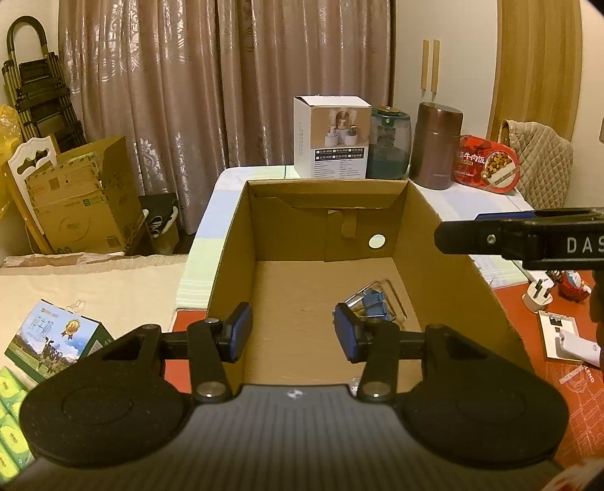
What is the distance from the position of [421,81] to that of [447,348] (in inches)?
48.18

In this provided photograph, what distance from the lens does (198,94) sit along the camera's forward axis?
1297 millimetres

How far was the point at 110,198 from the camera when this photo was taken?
0.844 metres

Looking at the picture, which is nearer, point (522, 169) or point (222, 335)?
point (222, 335)

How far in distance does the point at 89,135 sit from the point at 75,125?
0.124m

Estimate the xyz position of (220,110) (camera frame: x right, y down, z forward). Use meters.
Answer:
(-0.389, -0.676, 1.329)

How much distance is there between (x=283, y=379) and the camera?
265mm

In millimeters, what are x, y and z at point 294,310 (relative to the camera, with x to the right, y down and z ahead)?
(0, 87, 340)

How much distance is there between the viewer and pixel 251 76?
123.4 cm

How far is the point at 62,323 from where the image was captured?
46.0cm

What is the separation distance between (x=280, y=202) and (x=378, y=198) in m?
0.126

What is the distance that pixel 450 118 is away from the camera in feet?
1.701

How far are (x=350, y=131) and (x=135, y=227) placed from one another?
97.0 centimetres

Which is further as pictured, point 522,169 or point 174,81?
point 174,81

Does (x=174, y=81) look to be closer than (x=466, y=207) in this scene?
No

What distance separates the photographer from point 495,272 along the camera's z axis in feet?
1.239

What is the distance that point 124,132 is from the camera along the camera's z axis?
52.40 inches
